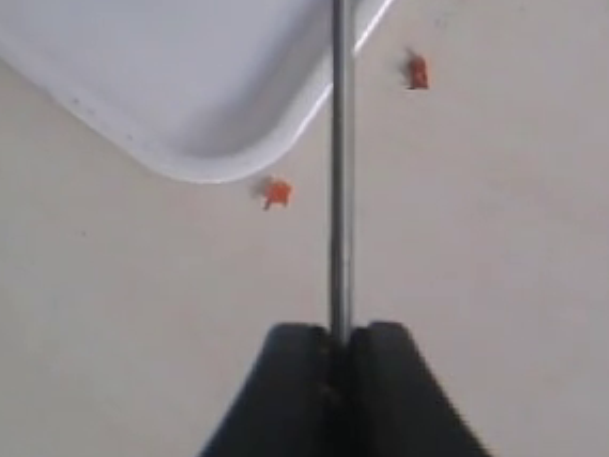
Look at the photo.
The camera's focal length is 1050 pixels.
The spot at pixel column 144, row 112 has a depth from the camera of twenty-seven centimetres.
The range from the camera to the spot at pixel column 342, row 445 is eleven centimetres.
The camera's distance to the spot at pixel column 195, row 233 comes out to twenty-eight centimetres.
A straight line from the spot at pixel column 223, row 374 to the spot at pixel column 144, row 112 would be seven centimetres long.
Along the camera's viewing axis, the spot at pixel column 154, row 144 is twenty-seven centimetres out.
